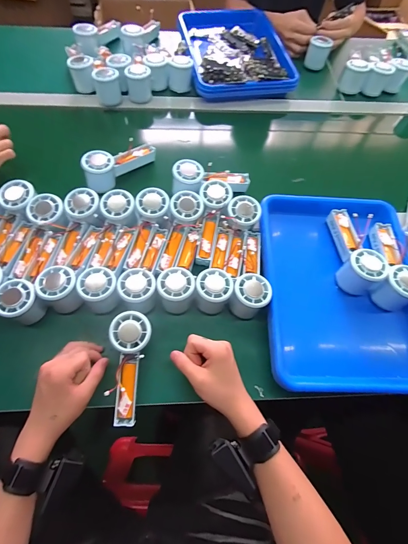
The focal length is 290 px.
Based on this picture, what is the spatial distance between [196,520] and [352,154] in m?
1.164

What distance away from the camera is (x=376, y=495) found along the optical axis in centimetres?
59.3

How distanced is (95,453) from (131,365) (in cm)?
79.1

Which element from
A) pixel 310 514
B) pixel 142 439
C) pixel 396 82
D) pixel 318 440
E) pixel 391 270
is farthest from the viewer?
pixel 142 439

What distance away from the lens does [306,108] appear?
2.501ft

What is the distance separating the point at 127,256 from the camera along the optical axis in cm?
47.2

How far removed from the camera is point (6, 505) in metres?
0.317

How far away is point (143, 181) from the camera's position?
0.634 metres

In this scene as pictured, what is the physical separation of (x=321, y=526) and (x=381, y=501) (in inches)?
14.56

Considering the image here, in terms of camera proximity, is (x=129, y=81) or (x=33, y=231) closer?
(x=33, y=231)

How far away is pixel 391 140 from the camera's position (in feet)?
3.249

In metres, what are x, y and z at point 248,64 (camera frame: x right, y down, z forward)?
(0.107, -0.509, 0.711)

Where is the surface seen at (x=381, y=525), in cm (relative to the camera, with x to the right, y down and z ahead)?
(34.5, 49.6, 57.1)

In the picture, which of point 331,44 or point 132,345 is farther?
point 331,44

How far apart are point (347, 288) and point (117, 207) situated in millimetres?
411

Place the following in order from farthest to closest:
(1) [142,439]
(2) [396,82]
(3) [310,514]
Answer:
(1) [142,439] > (2) [396,82] > (3) [310,514]

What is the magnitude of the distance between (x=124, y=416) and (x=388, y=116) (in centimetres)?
98.5

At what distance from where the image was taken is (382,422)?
2.026ft

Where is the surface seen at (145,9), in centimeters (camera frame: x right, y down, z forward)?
(-34.1, -149.3, 162.2)

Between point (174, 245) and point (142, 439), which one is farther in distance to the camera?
point (142, 439)

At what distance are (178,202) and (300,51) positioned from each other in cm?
65.6

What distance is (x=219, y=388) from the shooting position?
0.375 m

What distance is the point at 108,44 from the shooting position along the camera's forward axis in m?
0.756
